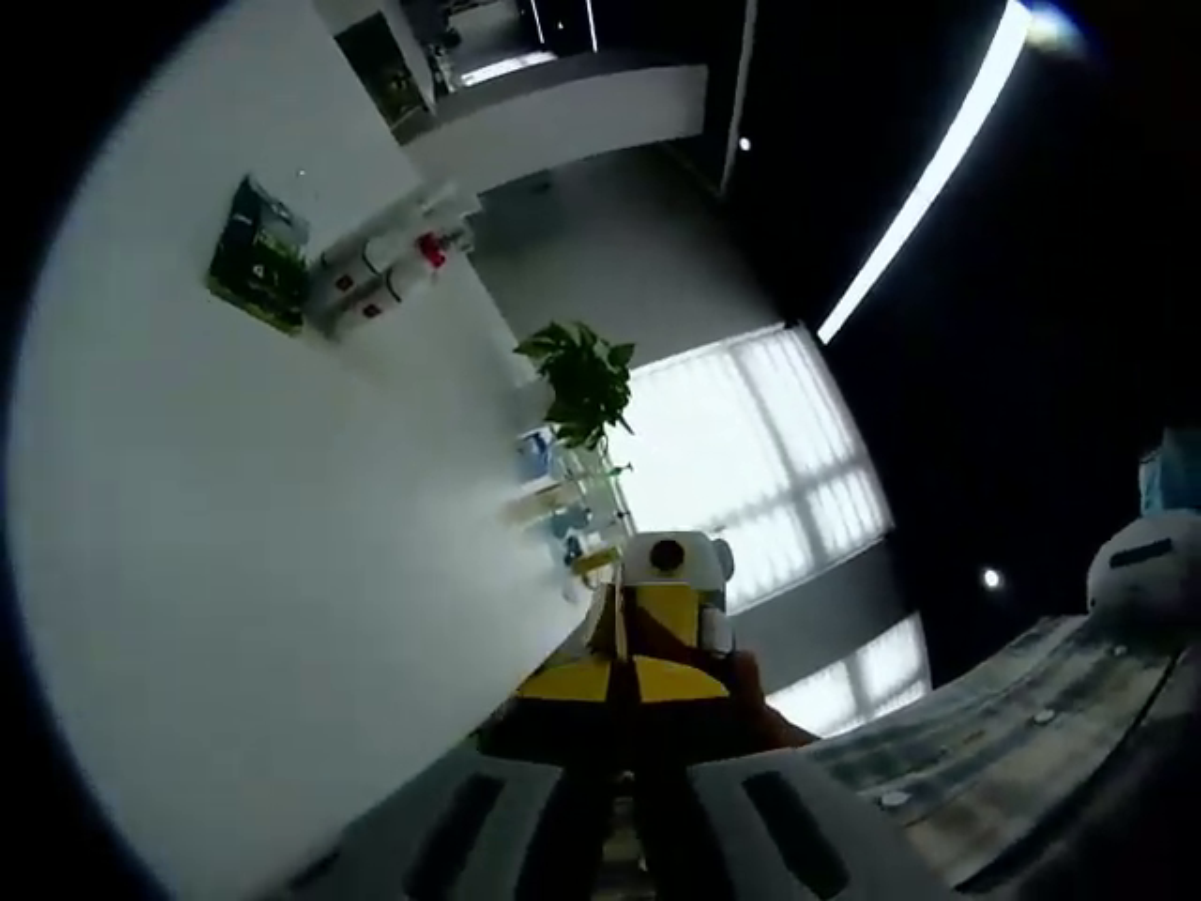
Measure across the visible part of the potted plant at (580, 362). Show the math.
Real size: about 31.8 cm
Edges: (564, 326), (608, 424)
Apparent size = sqrt((608 - 564)^2 + (424 - 326)^2) = 107 px
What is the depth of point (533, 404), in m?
1.067
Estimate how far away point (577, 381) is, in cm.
105.7
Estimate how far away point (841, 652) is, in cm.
231.4
